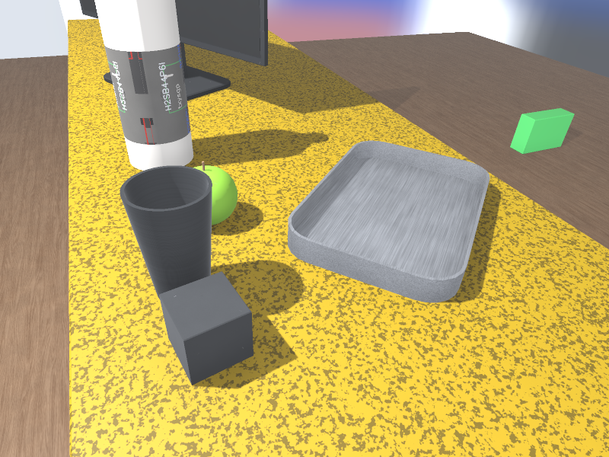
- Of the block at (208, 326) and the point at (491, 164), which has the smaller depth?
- the block at (208, 326)
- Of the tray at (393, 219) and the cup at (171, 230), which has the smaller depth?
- the cup
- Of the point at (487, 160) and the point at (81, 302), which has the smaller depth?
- the point at (81, 302)
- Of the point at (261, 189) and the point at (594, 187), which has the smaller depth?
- the point at (261, 189)
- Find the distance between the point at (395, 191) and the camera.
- 22.1 in
